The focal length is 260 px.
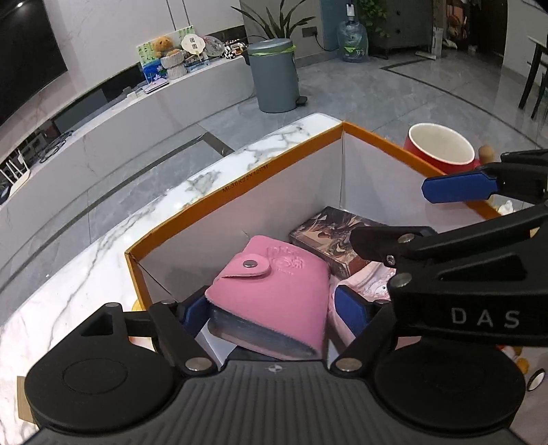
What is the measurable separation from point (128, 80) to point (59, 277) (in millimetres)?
1388

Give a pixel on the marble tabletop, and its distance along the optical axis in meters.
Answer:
(86, 274), 0.282 meters

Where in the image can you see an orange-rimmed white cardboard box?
(241, 181)

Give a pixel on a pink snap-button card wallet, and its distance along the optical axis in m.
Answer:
(274, 291), 0.123 m

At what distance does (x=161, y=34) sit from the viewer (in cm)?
102.5

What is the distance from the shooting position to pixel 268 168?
7.03 inches

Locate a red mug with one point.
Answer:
(442, 147)

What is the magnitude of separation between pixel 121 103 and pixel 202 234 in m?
1.439

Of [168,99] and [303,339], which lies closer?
[303,339]

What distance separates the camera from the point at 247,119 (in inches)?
48.46

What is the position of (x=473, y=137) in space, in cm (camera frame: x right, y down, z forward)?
(100.4, -48.8, 94.6)

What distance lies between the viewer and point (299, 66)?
1688mm

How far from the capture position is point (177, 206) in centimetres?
32.7

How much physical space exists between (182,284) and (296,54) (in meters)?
2.023

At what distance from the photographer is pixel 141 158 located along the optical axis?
1.198m

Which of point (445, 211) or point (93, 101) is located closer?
point (445, 211)

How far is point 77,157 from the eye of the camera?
1005mm

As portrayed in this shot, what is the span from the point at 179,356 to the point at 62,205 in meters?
1.568

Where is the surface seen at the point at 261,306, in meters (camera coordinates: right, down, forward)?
(-0.006, 0.034, 0.116)

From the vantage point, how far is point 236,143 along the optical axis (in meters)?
1.099

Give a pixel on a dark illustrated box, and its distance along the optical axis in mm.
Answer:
[329,236], 210 mm

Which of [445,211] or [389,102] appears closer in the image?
[445,211]
